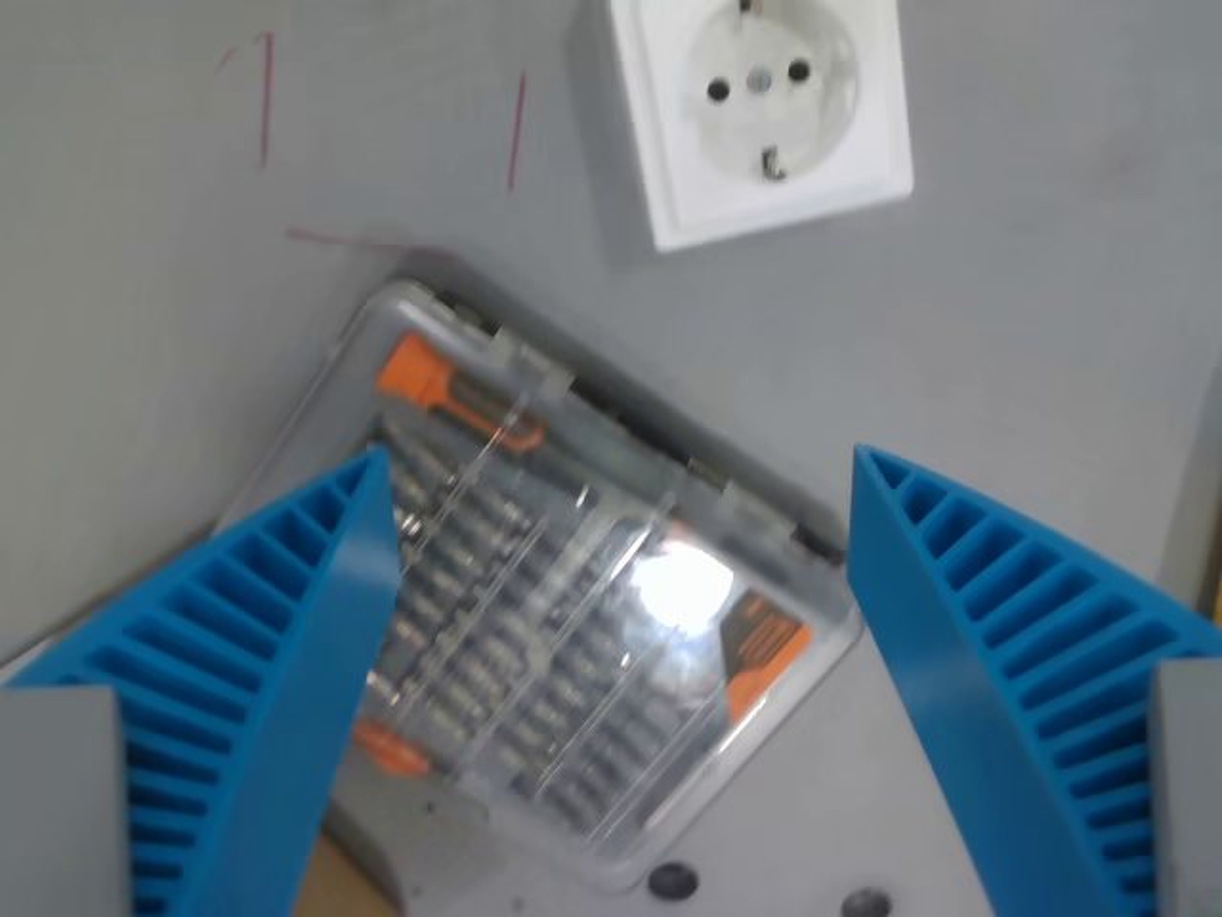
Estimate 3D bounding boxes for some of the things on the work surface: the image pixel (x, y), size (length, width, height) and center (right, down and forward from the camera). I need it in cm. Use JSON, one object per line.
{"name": "clear plastic screwdriver set", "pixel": [592, 631], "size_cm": [16.8, 13.4, 2.5], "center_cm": [-2.7, 4.3, 34.9]}

